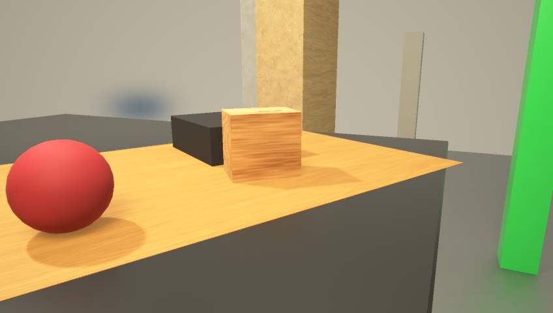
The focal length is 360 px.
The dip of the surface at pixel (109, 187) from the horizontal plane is 88°.
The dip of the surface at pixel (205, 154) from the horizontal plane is 90°.
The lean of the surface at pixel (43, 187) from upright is 14°.
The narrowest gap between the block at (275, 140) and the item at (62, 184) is 11.5 cm.
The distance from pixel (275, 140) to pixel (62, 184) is 19.4 cm.
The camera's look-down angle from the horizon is 14°.
